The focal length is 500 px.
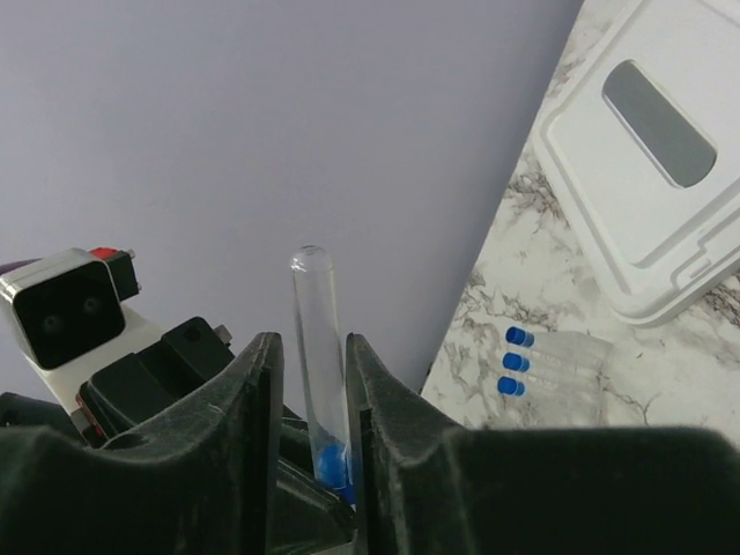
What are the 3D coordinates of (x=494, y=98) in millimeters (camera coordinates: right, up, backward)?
(154, 223, -640)

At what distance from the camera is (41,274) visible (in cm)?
20.0

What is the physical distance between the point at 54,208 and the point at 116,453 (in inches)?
23.28

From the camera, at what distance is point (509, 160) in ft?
2.180

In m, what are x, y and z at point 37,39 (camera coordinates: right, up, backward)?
(-0.350, 0.251, -0.499)

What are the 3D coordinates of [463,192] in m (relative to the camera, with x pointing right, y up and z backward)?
(0.119, 0.110, -0.662)

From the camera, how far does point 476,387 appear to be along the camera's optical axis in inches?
22.05

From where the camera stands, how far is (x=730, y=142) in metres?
0.350

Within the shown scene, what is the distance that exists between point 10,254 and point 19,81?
0.631 feet

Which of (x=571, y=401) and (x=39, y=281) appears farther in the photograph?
(x=571, y=401)

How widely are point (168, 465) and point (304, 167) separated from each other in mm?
581

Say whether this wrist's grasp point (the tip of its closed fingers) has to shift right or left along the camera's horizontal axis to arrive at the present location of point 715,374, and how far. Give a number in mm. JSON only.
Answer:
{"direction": "right", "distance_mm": 233}

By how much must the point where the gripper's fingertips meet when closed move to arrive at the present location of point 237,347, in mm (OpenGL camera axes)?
(-156, -71, -495)

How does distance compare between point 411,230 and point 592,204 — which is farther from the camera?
point 411,230

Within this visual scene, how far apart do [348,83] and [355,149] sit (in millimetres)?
76

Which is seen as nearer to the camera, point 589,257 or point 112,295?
point 112,295

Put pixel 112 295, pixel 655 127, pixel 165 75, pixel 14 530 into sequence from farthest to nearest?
pixel 165 75, pixel 655 127, pixel 112 295, pixel 14 530

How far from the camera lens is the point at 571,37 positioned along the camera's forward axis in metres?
0.584

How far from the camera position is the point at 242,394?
92 mm

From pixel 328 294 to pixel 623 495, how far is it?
109mm

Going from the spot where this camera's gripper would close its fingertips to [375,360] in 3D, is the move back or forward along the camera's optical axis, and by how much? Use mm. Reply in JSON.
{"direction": "back", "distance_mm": 31}

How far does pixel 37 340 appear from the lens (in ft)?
0.657

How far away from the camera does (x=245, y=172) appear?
0.589m

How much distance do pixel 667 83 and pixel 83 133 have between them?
0.566 metres

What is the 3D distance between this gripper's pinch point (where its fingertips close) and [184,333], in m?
0.098

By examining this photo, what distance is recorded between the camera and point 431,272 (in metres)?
0.682

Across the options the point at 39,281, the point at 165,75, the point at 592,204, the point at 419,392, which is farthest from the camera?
the point at 419,392
